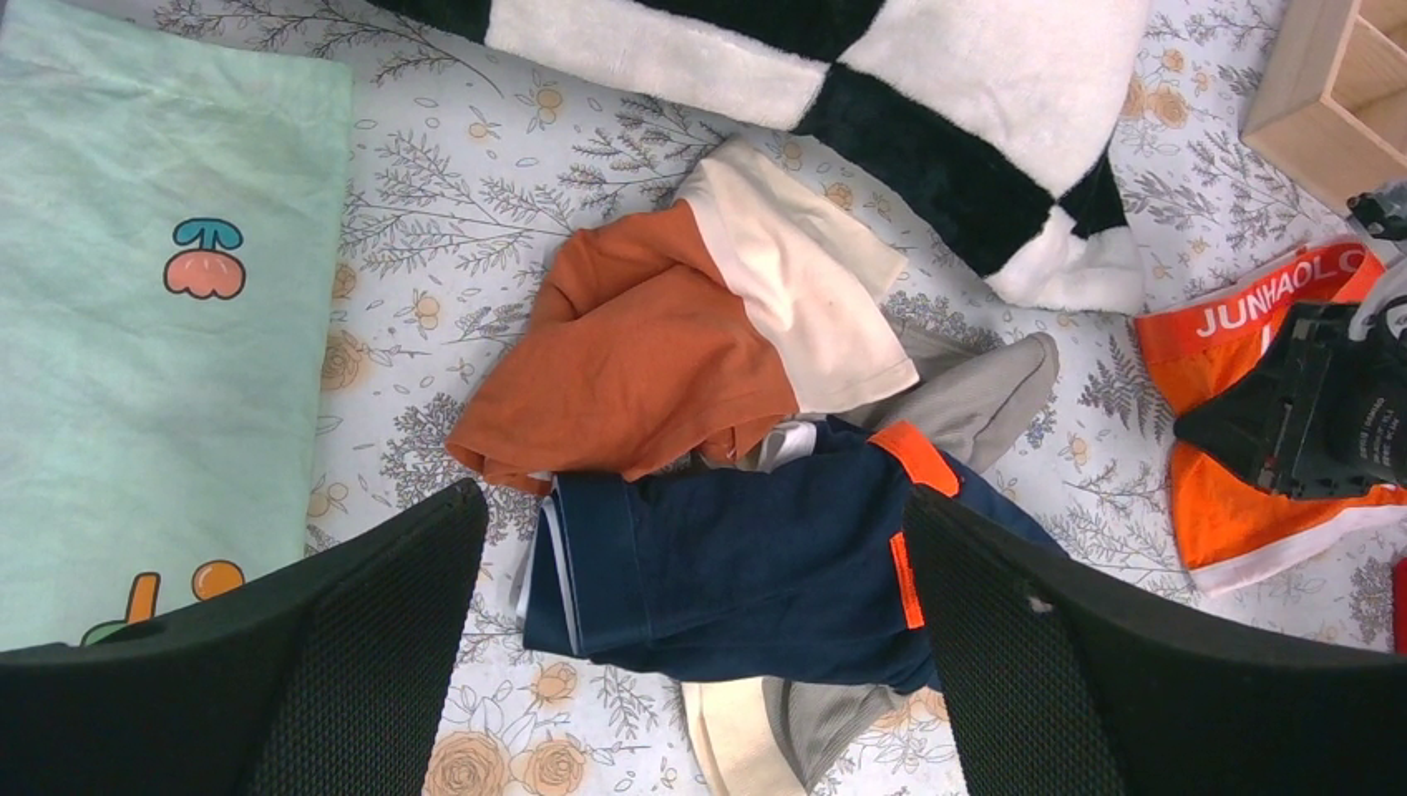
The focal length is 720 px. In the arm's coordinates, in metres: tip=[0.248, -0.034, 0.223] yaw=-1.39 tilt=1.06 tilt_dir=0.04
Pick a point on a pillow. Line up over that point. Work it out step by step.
Pillow: pixel (173, 136)
Going straight down, the gripper lands at: (601, 512)
Offset right in the picture ≈ -0.198 m
Offset up in the picture ≈ 0.168 m
Picture right, in the arm's axes = (cos(yaw), sin(yaw)) = (cos(-1.39), sin(-1.39)) = (0.180, -0.984)
Picture up, in the arm's axes = (-sin(yaw), cos(yaw)) = (0.984, 0.180)
Move = offset right × picture right + offset up × picture up = -0.198 × (0.180, -0.984) + 0.168 × (0.984, 0.180) = (0.130, 0.225) m
Goal = tip + move = (0.248, -0.034) + (0.130, 0.225) = (0.378, 0.191) m
Length of the move = √(0.130² + 0.225²) = 0.260 m
Already lined up (within 0.02 m)? 0.260 ≥ 0.02, so no
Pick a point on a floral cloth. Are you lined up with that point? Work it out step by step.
Floral cloth: pixel (505, 153)
Going straight down, the gripper lands at: (601, 512)
Offset right in the picture ≈ -0.053 m
Offset up in the picture ≈ 0.185 m
Picture right, in the arm's axes = (cos(yaw), sin(yaw)) = (cos(-1.39), sin(-1.39)) = (0.180, -0.984)
Picture up, in the arm's axes = (-sin(yaw), cos(yaw)) = (0.984, 0.180)
Move = offset right × picture right + offset up × picture up = -0.053 × (0.180, -0.984) + 0.185 × (0.984, 0.180) = (0.173, 0.085) m
Goal = tip + move = (0.248, -0.034) + (0.173, 0.085) = (0.421, 0.051) m
Length of the move = √(0.173² + 0.085²) = 0.193 m
Lined up (within 0.02 m)? 0.193 ≥ 0.02, so no
